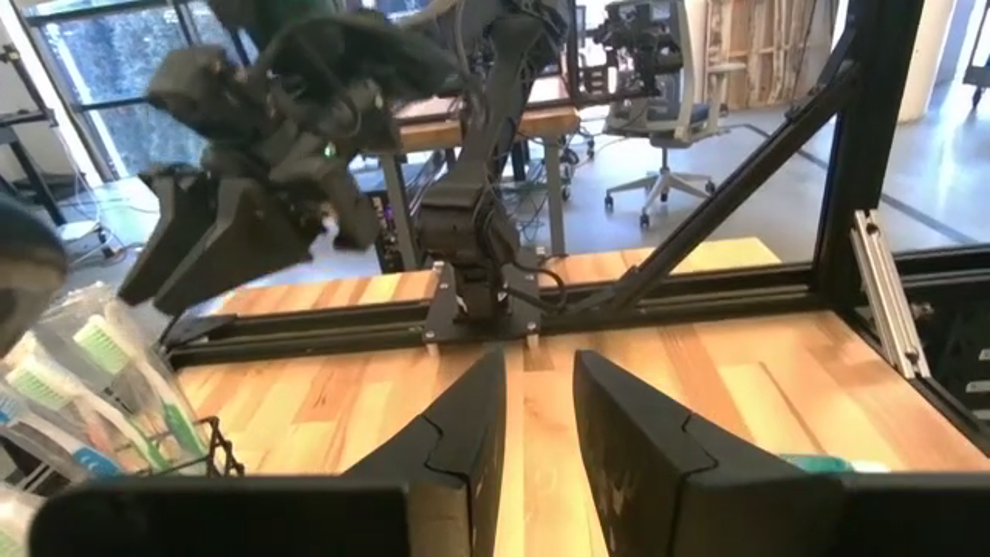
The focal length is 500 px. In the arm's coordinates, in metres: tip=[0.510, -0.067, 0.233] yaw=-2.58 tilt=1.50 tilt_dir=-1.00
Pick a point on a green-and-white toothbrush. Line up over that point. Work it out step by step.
Green-and-white toothbrush: pixel (39, 378)
Where the gripper would land: below the picture
Error right in the picture ≈ -0.251 m
Error up in the picture ≈ 0.118 m
Picture right, in the arm's axes = (cos(yaw), sin(yaw)) = (cos(-2.58), sin(-2.58)) = (-0.846, -0.533)
Picture up, in the arm's axes = (-sin(yaw), cos(yaw)) = (0.533, -0.846)
Move = error right · picture right + error up · picture up = -0.251 · (-0.846, -0.533) + 0.118 · (0.533, -0.846) = (0.275, 0.034) m
Goal = tip + move = (0.510, -0.067) + (0.275, 0.034) = (0.785, -0.033) m
Length of the move = √(0.275² + 0.034²) = 0.277 m
Lined up before the move (within 0.02 m)? 0.277 ≥ 0.02, so no
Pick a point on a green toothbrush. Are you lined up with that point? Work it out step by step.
Green toothbrush: pixel (104, 342)
Where the gripper would land: below the picture
Error right in the picture ≈ -0.240 m
Error up in the picture ≈ 0.150 m
Picture right, in the arm's axes = (cos(yaw), sin(yaw)) = (cos(-2.58), sin(-2.58)) = (-0.846, -0.533)
Picture up, in the arm's axes = (-sin(yaw), cos(yaw)) = (0.533, -0.846)
Move = error right · picture right + error up · picture up = -0.240 · (-0.846, -0.533) + 0.150 · (0.533, -0.846) = (0.283, 0.001) m
Goal = tip + move = (0.510, -0.067) + (0.283, 0.001) = (0.793, -0.066) m
Length of the move = √(0.283² + 0.001²) = 0.283 m
Lined up (within 0.02 m)? 0.283 ≥ 0.02, so no
